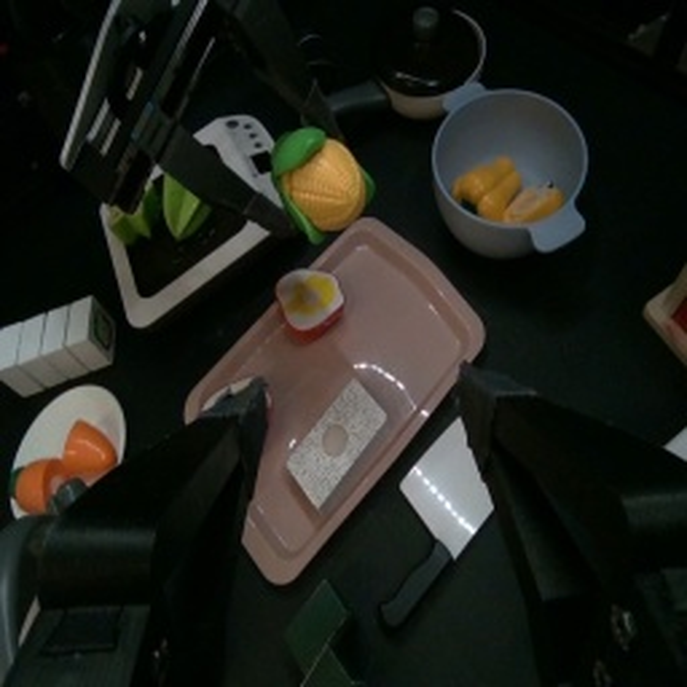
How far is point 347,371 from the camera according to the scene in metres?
0.377

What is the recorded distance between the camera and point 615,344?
347 millimetres

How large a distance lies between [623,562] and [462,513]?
259 millimetres

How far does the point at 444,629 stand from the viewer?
0.293 metres

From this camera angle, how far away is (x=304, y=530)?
33.5cm

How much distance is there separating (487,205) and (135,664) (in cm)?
37.5

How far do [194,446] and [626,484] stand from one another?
0.089m

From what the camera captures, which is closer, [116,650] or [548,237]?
[116,650]

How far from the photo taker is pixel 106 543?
0.233 ft

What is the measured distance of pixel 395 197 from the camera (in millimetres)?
454

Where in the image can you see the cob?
(320, 178)

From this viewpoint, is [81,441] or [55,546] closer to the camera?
[55,546]

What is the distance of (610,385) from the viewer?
0.334 m

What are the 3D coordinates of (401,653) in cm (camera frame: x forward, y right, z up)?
(29.1, 4.1, -16.1)

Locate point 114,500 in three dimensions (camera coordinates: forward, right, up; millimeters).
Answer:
(79, -43, -22)

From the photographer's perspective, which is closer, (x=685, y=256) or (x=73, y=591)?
(x=73, y=591)

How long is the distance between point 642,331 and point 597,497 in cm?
33.9

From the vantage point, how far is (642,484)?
0.076 meters
